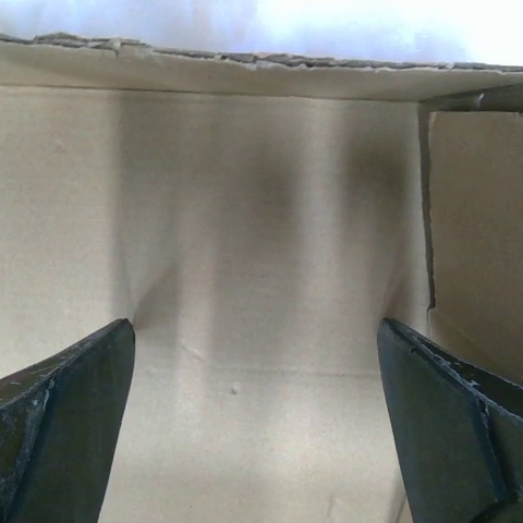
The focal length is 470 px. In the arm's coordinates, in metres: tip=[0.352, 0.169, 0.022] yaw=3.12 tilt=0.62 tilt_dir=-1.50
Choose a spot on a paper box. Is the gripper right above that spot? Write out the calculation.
Paper box: pixel (67, 182)
Where the gripper would land: (257, 323)
Gap right in the picture ~ -0.058 m
Gap up in the picture ~ 0.046 m
Picture right, in the arm's axes = (cos(yaw), sin(yaw)) = (cos(3.12), sin(3.12)) = (-1.000, 0.022)
Picture up, in the arm's axes = (-sin(yaw), cos(yaw)) = (-0.022, -1.000)
Move = gap right * picture right + gap up * picture up = -0.058 * (-1.000, 0.022) + 0.046 * (-0.022, -1.000) = (0.057, -0.047) m
Target = tip + move = (0.352, 0.169) + (0.057, -0.047) = (0.409, 0.122) m
Length of the move = sqrt(0.057**2 + (-0.047)**2) = 0.074 m
Lined up (within 0.02 m)? 0.074 >= 0.02, so no
